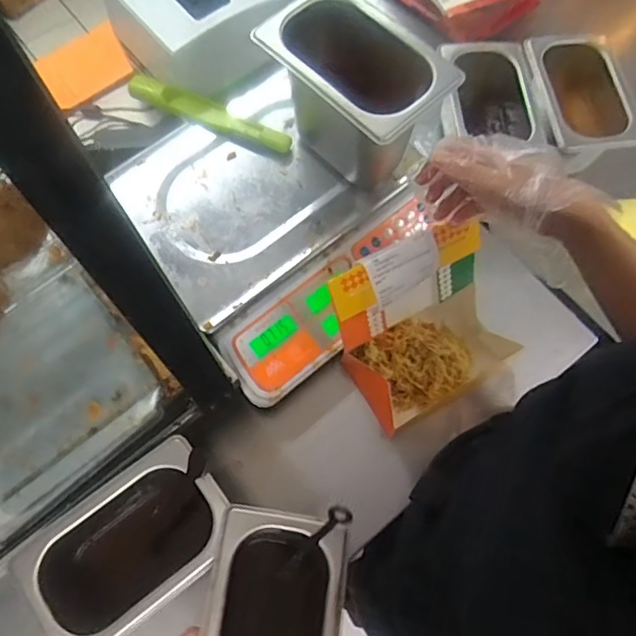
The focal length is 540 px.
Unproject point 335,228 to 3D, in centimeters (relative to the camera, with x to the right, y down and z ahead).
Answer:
(1.9, -10.0, 60.6)

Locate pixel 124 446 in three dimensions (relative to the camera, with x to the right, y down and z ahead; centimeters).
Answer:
(-17.6, 11.7, 48.7)

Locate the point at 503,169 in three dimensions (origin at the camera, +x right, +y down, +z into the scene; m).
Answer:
(0.151, -0.121, 0.451)

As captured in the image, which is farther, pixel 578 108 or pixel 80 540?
pixel 578 108

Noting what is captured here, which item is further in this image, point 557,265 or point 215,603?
point 557,265

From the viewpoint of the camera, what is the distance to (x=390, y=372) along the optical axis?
625 millimetres

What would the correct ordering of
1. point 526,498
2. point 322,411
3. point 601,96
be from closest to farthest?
point 526,498, point 322,411, point 601,96

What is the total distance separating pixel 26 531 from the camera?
462mm

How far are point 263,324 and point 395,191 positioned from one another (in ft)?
0.675

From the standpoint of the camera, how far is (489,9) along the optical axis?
2.738 ft

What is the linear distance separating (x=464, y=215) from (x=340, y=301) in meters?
0.148

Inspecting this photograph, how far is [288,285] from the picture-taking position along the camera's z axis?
590mm

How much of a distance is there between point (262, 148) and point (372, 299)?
0.754 ft

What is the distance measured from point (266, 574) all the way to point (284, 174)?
462 millimetres

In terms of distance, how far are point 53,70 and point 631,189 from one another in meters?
0.833

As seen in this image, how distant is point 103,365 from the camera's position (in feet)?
1.787

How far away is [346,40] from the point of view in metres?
0.578

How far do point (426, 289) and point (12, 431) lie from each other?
44.0 centimetres

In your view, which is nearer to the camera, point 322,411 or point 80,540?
point 80,540

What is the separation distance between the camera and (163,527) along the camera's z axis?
0.528m

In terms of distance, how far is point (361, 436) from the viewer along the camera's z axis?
0.660 meters

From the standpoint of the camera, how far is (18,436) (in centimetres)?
49.9

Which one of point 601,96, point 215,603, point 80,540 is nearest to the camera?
point 215,603
